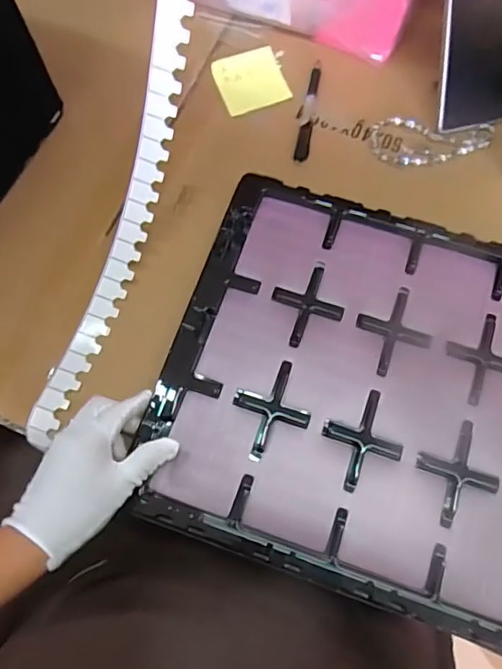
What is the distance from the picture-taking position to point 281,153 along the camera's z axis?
56.6 centimetres

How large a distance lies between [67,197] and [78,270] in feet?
0.273

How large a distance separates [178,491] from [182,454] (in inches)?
1.19

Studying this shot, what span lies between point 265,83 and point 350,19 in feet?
0.363

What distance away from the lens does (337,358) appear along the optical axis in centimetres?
47.0

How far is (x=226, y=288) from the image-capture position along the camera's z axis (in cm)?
49.2

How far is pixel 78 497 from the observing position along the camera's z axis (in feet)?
1.248

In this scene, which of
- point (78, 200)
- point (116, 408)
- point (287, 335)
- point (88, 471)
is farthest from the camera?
point (78, 200)

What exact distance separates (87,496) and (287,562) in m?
0.163

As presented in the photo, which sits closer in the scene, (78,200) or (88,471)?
(88,471)

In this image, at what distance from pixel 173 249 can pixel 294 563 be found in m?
0.315

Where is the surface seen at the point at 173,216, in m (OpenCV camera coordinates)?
(-0.081, -0.123, 0.543)

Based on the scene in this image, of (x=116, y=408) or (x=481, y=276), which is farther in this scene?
(x=481, y=276)

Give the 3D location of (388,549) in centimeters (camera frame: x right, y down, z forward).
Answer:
(11.0, 17.2, 41.6)

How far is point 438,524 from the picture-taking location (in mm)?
422

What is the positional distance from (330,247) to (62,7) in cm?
39.7

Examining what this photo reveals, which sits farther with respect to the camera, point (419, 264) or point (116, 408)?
point (419, 264)

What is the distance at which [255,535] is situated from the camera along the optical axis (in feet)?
1.383

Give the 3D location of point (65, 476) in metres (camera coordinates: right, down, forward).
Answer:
(-0.137, 0.106, 0.386)

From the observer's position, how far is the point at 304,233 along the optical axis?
509 millimetres

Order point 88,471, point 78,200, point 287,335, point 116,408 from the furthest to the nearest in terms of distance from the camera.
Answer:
point 78,200, point 287,335, point 116,408, point 88,471

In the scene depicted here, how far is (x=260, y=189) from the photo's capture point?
51.8cm

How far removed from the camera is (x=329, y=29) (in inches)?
23.31
